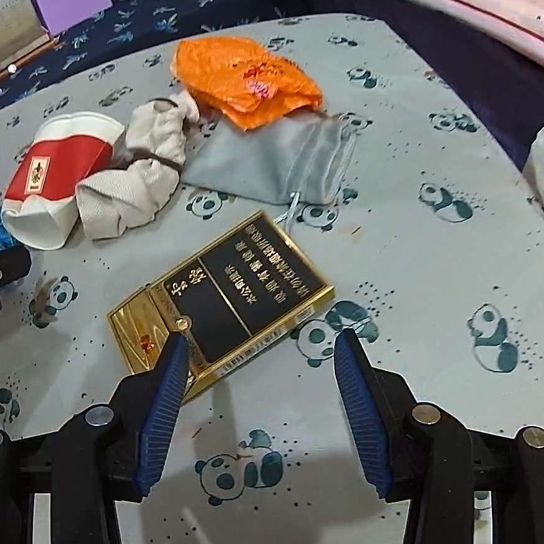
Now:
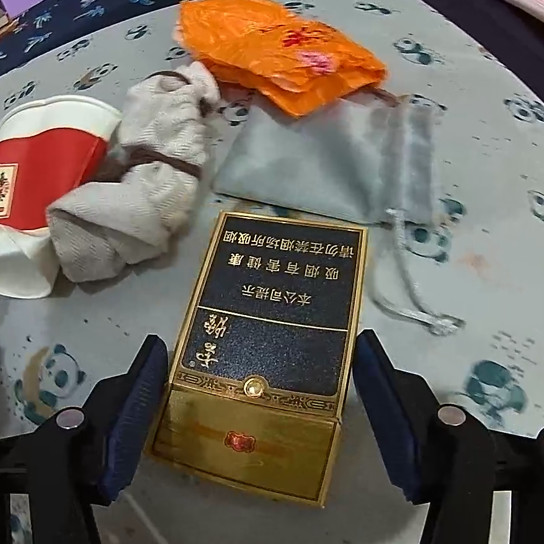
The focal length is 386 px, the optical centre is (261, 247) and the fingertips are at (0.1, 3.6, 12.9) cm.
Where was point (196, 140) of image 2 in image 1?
[178, 146]
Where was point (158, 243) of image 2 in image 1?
[149, 213]
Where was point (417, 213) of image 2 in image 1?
[309, 195]
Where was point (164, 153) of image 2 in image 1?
[156, 153]
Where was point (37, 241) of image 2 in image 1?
[60, 207]
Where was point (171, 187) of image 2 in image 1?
[159, 176]
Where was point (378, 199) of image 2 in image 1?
[286, 186]
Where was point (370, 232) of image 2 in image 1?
[277, 209]
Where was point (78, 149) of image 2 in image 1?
[91, 150]
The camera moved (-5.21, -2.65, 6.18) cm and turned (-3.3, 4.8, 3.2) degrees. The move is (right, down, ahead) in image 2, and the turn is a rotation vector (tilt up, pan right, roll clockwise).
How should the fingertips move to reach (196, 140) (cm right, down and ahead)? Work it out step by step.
Same point in image 1: (178, 146)
Lens distortion: too large to triangulate
Depth by eye: about 15.1 cm
Right of the camera = (x - centre x) * depth / focal length = (196 - 261) * 15.1 / 386 = -2.5 cm
Down from the camera = (y - centre y) * depth / focal length = (140 - 247) * 15.1 / 386 = -4.2 cm
From the fingertips = (right, down, depth) - fingertips = (-2.5, -4.2, 15.1) - (0.1, 3.6, 12.9) = (-2.6, -7.8, 2.2) cm
Would closing now pinch that exact spot? no
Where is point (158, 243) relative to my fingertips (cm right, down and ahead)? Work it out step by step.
Same point in image 1: (149, 213)
Lens distortion: too large to triangulate
Depth by eye: about 13.9 cm
Right of the camera = (x - centre x) * depth / focal length = (158 - 261) * 13.9 / 386 = -3.7 cm
Down from the camera = (y - centre y) * depth / focal length = (243 - 247) * 13.9 / 386 = -0.1 cm
From the fingertips = (right, down, depth) - fingertips = (-3.7, -0.1, 13.9) - (0.1, 3.6, 12.9) = (-3.8, -3.7, 1.0) cm
Would closing now pinch that exact spot? no
